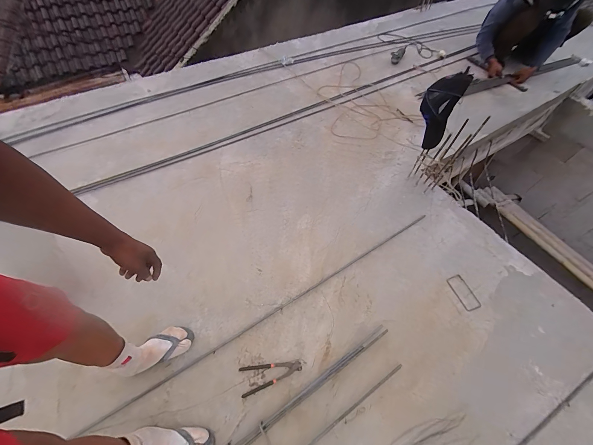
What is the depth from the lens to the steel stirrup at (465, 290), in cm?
111.0
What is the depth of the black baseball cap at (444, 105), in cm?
109.0
